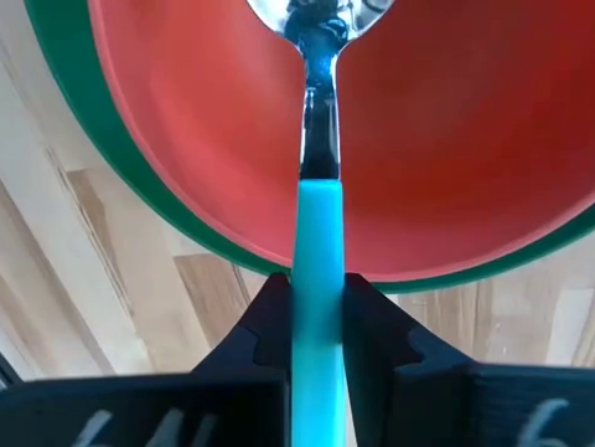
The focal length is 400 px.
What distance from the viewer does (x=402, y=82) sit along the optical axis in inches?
7.04

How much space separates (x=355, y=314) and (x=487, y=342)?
215 millimetres

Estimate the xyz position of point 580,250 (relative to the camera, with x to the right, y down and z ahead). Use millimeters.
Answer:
(150, 14, 220)

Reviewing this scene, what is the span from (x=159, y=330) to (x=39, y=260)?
0.308ft

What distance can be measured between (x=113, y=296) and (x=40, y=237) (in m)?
0.06

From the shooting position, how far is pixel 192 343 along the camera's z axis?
29.1 centimetres

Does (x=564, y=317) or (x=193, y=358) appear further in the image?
(x=193, y=358)

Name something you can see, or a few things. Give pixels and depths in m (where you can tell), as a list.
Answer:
- green plate [88, 138]
- red bowl [471, 163]
- teal handle [319, 286]: 0.096 m

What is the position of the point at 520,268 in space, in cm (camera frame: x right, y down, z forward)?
(12.4, 2.6, 23.1)

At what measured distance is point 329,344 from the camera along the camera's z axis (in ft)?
0.31

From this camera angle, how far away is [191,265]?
25.2 cm

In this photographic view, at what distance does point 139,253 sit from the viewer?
0.25m

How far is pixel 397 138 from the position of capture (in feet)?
0.58

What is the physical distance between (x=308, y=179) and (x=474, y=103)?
0.10 m

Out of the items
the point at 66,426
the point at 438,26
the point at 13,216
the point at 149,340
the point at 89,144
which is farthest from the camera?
the point at 149,340

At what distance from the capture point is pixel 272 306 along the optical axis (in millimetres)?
85

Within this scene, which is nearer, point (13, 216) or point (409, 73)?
point (409, 73)

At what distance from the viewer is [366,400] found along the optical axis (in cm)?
7.9
